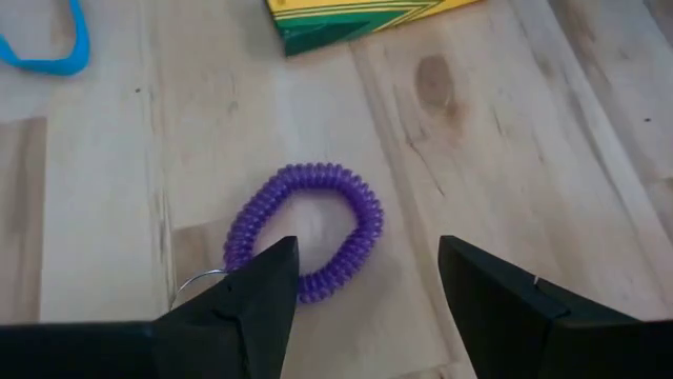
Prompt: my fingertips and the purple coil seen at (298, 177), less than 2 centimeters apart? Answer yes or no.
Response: No

